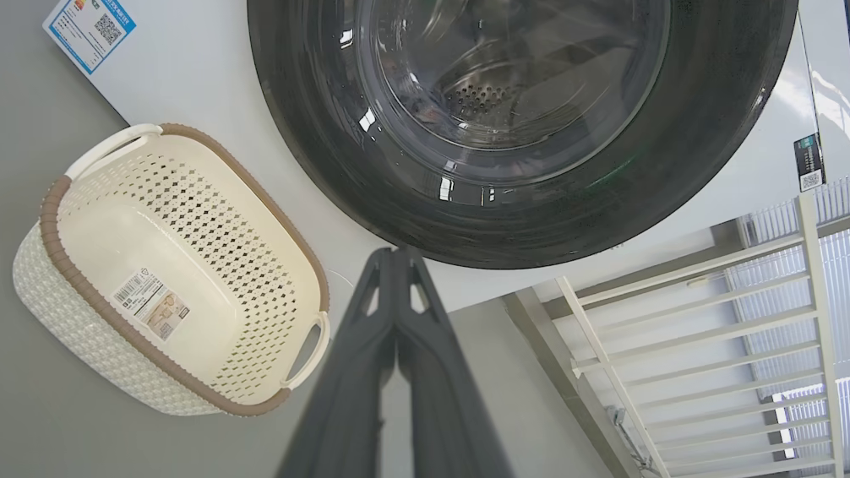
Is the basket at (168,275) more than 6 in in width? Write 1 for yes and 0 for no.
1

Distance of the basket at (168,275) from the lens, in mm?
478 mm

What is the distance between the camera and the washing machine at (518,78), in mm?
413 mm

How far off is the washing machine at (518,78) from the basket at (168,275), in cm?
45.2 cm

